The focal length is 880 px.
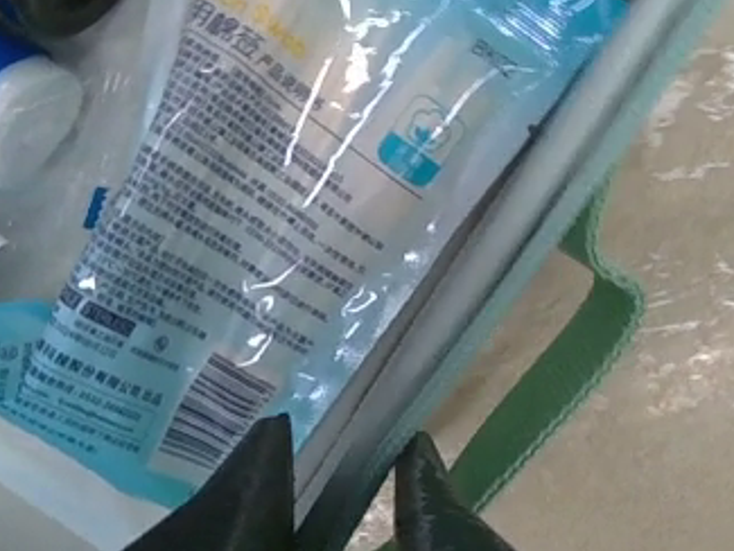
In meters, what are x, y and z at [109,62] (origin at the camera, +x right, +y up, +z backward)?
(-0.058, 0.048, -0.202)

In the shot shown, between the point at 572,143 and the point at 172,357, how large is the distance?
100 millimetres

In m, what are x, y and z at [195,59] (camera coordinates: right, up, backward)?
(-0.034, 0.043, -0.176)

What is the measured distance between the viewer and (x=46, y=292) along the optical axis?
0.201 m

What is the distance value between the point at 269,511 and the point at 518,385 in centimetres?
11.4

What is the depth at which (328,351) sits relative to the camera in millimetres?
181

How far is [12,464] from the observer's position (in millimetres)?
198

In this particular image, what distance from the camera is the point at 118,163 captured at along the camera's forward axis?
198 millimetres

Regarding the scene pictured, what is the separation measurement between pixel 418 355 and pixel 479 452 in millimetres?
87

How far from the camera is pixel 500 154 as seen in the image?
174 mm

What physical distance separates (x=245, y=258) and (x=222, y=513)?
82mm

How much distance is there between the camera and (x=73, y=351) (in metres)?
0.180

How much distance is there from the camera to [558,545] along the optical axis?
21.5 centimetres

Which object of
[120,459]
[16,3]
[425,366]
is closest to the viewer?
[425,366]

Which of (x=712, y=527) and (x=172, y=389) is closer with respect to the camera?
(x=172, y=389)

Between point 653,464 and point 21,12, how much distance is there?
169 millimetres

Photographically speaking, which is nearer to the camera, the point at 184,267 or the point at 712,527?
the point at 184,267

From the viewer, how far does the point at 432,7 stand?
173 millimetres

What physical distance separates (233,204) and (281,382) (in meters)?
0.039

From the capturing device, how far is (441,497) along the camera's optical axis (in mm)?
105

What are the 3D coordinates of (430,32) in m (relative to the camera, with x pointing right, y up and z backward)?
(0.012, 0.047, -0.173)

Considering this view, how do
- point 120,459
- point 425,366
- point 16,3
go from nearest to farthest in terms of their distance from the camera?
point 425,366
point 16,3
point 120,459

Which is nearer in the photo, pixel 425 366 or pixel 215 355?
pixel 425 366
